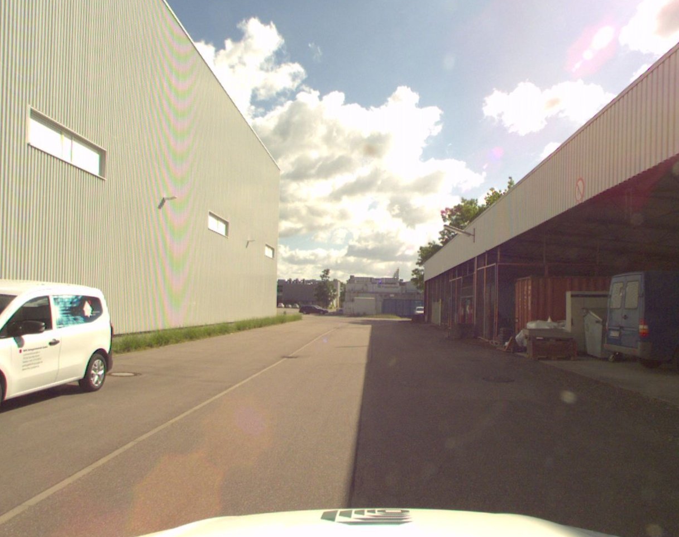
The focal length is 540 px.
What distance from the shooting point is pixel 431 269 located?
150 ft

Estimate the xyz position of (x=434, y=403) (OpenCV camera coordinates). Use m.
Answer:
(1.48, 2.07, 8.23)

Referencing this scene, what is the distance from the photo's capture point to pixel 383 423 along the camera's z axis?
6.89 m

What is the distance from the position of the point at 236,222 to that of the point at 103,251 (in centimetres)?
1830

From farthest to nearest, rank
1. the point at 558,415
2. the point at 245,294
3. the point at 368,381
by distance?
the point at 245,294, the point at 368,381, the point at 558,415

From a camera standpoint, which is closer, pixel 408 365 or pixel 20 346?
pixel 20 346

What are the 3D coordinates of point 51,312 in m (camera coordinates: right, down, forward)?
(-4.29, 0.67, 8.20)

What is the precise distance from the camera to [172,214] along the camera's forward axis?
25.9 metres

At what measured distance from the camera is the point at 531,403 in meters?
8.20

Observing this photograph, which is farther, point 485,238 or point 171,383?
point 485,238

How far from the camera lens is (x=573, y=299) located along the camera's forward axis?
16229mm

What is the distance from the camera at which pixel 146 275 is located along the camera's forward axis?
22.9 m

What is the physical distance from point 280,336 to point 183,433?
19850 millimetres

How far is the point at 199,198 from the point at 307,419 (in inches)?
947

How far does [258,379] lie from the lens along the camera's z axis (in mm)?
11648

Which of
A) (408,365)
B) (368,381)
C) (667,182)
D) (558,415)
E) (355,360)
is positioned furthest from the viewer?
(667,182)

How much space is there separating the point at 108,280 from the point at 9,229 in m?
5.40

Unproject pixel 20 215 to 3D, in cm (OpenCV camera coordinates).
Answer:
(-854, -136, 1497)

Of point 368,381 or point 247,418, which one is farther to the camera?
point 368,381

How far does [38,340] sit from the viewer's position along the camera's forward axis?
7.74 meters

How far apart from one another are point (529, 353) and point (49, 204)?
14673 millimetres

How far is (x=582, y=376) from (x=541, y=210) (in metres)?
5.72

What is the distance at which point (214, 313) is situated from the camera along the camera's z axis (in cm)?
3253
